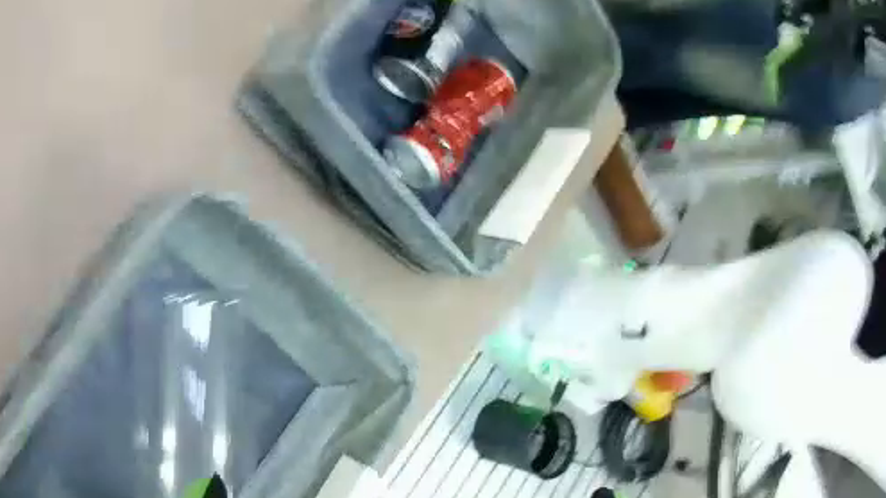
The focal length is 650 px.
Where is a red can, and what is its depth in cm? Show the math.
Location: (457, 103)
Opposite edges: (428, 101), (474, 141)
Apparent size = √((474 − 428)² + (141 − 101)²) = 61 px
Real size ≈ 5.0 cm
Depth = focal length × real size / apparent size = 650 × 5.0 / 61 = 53.3 cm
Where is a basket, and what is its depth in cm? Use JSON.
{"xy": [310, 85], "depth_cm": 37.5}
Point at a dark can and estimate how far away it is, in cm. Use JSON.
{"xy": [417, 40], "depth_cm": 48.0}
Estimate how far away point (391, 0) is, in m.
0.509
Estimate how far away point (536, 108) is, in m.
0.576
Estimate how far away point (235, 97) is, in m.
0.457
